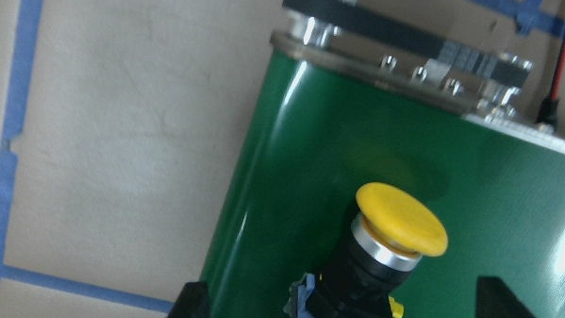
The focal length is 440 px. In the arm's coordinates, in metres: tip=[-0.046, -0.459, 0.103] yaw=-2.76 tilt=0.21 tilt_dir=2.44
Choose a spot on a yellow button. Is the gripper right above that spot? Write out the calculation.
Yellow button: pixel (399, 219)
Going straight down, the gripper lands at: (326, 245)
Offset right in the picture ≈ 0.026 m
Offset up in the picture ≈ 0.020 m
Picture right, in the arm's axes = (cos(yaw), sin(yaw)) = (cos(-2.76), sin(-2.76)) = (-0.928, -0.372)
Picture up, in the arm's axes = (-sin(yaw), cos(yaw)) = (0.372, -0.928)
Move = offset right × picture right + offset up × picture up = 0.026 × (-0.928, -0.372) + 0.020 × (0.372, -0.928) = (-0.017, -0.028) m
New position = tip + move = (-0.046, -0.459) + (-0.017, -0.028) = (-0.063, -0.487) m
Length of the move = √((-0.017)² + (-0.028)²) = 0.033 m
Lined up (within 0.02 m)? 0.033 ≥ 0.02, so no
